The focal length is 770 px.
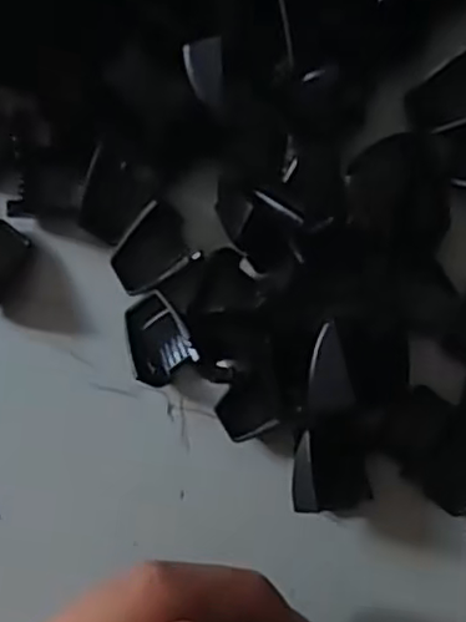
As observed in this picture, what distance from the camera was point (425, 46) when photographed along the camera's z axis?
223 mm

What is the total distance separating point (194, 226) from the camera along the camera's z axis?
221 millimetres

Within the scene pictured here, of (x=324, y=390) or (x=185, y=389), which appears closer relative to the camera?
(x=324, y=390)

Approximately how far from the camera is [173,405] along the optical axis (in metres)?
0.213

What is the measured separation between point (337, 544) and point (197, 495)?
41 millimetres

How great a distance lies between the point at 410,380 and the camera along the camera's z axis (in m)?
0.208

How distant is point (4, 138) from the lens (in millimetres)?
224

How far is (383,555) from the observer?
201 millimetres

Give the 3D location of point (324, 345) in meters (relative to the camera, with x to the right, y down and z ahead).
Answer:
(0.022, 0.009, 0.188)

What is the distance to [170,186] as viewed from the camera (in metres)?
0.221

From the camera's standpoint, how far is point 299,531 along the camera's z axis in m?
0.204

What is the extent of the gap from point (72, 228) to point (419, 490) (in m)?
0.119

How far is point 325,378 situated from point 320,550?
2.01 inches

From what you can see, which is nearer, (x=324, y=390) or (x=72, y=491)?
(x=324, y=390)

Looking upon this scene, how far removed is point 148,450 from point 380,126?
0.352 ft

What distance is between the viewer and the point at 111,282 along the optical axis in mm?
217

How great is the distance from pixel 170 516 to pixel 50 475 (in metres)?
0.036

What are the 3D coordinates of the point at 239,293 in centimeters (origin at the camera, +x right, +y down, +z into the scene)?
(0.2, -0.4, 21.0)

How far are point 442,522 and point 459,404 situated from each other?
32 mm

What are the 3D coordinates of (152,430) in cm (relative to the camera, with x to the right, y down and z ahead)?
(-2.2, 3.4, 21.2)
